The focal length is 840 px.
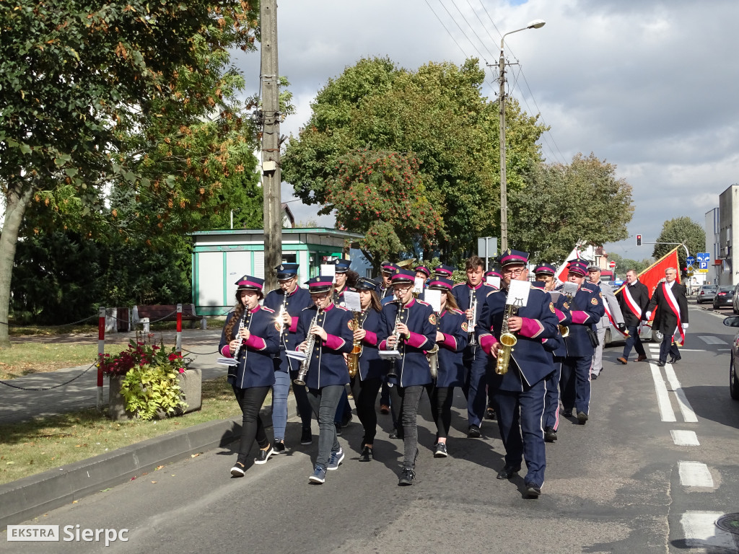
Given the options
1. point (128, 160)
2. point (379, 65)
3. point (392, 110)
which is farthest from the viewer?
point (379, 65)

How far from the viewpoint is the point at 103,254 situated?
30531mm

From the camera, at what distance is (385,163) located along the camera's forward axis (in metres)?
28.9

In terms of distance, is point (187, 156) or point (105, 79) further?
point (187, 156)

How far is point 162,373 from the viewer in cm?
1002

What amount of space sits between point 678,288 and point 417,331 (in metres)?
10.9

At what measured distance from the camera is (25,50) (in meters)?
7.12

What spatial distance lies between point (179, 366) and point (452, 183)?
35.4 m

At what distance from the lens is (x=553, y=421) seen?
9500 mm

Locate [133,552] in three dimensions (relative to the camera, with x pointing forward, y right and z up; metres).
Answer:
(5.61, -1.58, -1.84)

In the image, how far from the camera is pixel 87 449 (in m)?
8.27

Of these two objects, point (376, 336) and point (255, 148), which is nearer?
point (376, 336)

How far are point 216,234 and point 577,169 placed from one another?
2893 cm

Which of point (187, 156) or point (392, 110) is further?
point (392, 110)

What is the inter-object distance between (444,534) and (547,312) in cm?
221

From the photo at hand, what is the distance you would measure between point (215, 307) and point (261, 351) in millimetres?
26759

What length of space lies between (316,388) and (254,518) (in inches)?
66.8

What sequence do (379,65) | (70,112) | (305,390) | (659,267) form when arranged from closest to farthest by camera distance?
(70,112), (305,390), (659,267), (379,65)

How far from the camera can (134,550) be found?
5656 mm

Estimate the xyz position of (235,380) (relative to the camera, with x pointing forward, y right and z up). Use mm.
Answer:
(8086, -1286, -995)

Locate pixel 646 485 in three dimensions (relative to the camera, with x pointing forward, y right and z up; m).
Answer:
(7.30, 2.40, -1.81)

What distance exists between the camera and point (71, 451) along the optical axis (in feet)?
26.6

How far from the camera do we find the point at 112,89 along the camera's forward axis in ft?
26.1
